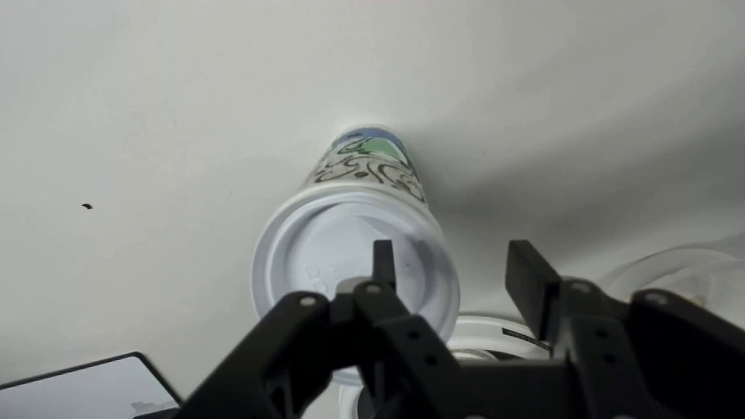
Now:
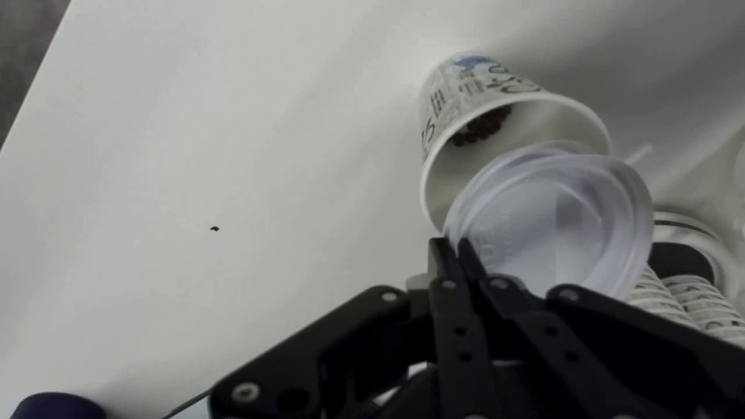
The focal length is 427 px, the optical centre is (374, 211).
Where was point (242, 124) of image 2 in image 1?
[140, 113]
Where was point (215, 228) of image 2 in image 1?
[88, 206]
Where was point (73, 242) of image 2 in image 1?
out of view
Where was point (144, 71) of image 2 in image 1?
[52, 30]
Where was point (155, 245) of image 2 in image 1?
[18, 203]
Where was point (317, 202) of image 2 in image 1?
[199, 212]
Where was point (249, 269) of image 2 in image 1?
[113, 258]
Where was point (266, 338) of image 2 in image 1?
[114, 336]
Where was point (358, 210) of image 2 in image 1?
[239, 233]
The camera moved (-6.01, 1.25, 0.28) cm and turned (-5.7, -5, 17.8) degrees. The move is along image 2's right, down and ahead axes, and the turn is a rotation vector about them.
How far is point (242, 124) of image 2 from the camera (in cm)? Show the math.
In image 1: (140, 113)
Lens distortion: small
With the camera's turn undone = (140, 113) rotated by (5.7, 5, -17.8) degrees = (158, 143)
Shift in x = 158 - 242 = -84 px
Pixels from centre = 158 - 374 = -216 px
Depth = (focal length × move right - pixels from centre × move ahead) / shift = (427 × (-6.01) - (-216) × 0.28) / (-84) = (-2566.27 - (-60.48)) / (-84) = -2505.79 / (-84) = 29.8 cm
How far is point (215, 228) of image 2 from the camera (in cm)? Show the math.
In image 1: (88, 206)
Lens distortion: small
With the camera's turn undone = (88, 206) rotated by (5.7, 5, -17.8) degrees = (145, 243)
Shift in x = 145 - 215 = -70 px
Pixels from centre = 145 - 374 = -229 px
Depth = (focal length × move right - pixels from centre × move ahead) / shift = (427 × (-6.01) - (-229) × 0.28) / (-70) = (-2566.27 - (-64.12)) / (-70) = -2502.15 / (-70) = 35.7 cm
